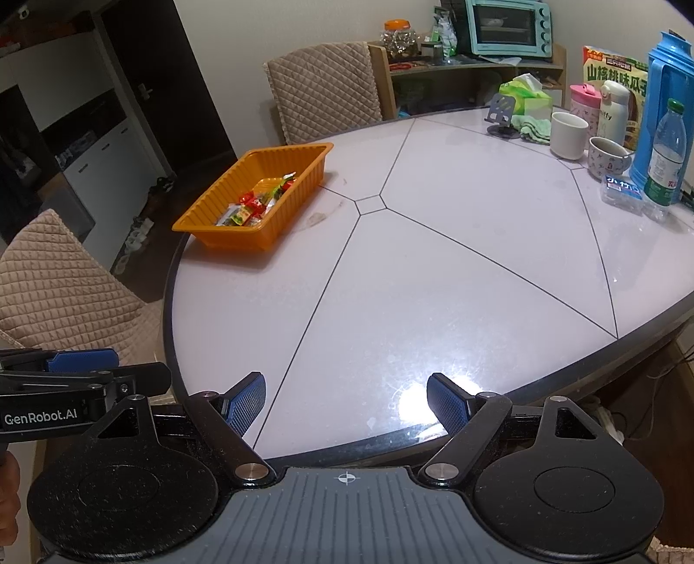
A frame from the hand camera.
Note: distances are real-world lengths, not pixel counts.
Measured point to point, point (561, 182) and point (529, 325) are 345mm apart.
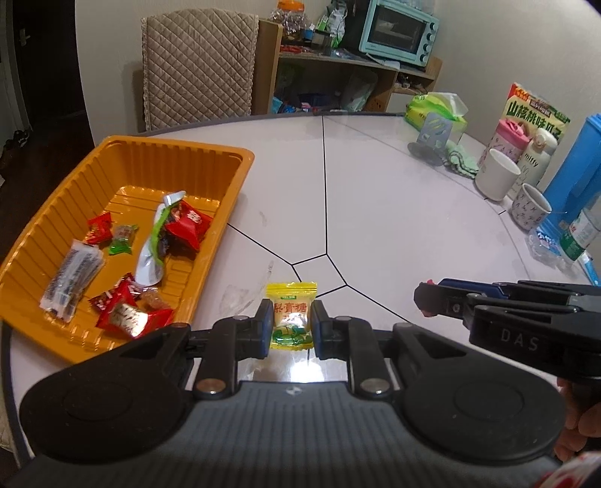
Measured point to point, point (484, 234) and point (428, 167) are 185mm apart.
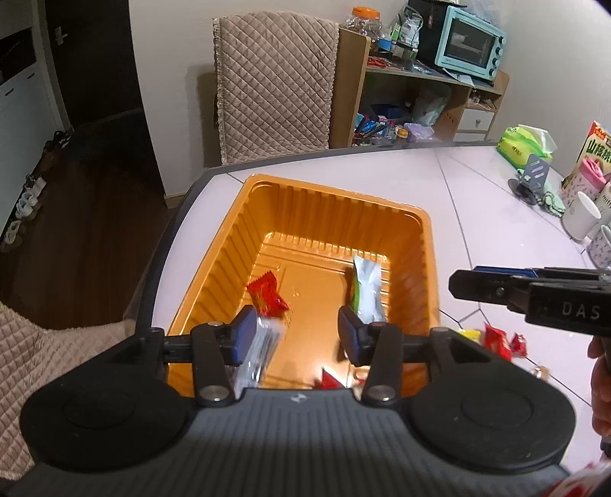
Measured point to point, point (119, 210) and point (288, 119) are 1076mm apart.
